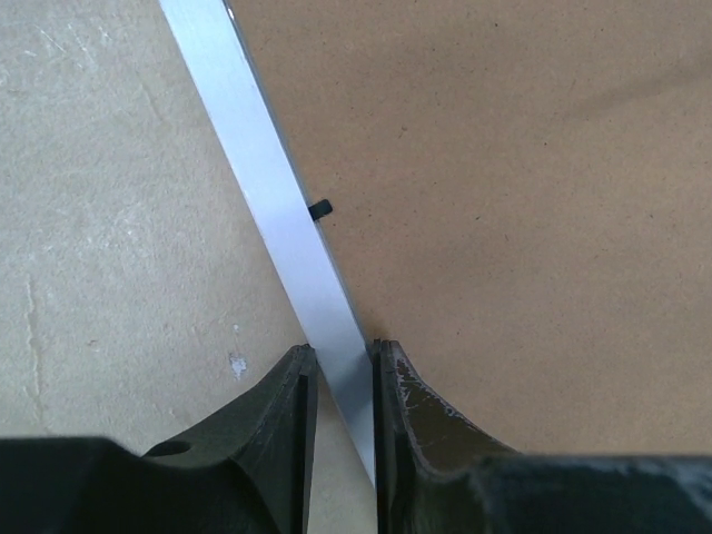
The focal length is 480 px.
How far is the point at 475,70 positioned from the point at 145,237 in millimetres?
111

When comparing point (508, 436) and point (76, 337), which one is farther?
point (508, 436)

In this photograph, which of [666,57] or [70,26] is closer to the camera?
[70,26]

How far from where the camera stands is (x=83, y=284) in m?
0.14

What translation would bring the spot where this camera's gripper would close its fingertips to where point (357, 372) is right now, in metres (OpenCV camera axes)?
(0.003, 0.007, 0.004)

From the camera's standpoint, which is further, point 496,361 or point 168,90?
point 496,361

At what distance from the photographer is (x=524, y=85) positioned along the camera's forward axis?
0.15 m

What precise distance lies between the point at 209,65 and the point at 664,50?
0.14 meters

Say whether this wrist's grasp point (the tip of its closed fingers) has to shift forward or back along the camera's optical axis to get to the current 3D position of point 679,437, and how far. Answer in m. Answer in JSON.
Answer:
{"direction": "forward", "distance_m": 0.032}

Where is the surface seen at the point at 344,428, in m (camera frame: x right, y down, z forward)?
(-0.004, 0.055, 0.163)

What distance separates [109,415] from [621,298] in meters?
0.17

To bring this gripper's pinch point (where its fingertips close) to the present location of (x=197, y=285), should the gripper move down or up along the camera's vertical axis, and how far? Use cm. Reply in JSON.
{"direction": "up", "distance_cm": 2.1}

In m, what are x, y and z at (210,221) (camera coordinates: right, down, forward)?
(-0.043, -0.013, 0.145)

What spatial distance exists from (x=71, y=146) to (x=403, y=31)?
0.327 ft

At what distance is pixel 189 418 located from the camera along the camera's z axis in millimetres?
154

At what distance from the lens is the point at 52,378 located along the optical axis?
0.14 m

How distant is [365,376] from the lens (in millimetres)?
152

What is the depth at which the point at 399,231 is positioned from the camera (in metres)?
0.15

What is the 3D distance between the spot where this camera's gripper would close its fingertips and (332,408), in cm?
2.5

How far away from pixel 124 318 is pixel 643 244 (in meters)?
0.17

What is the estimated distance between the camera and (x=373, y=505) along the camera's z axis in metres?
0.17

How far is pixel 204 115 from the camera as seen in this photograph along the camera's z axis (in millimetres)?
140

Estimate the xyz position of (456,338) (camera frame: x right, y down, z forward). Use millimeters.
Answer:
(33, 24, 157)

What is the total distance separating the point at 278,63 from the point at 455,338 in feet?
0.33

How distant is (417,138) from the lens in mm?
144
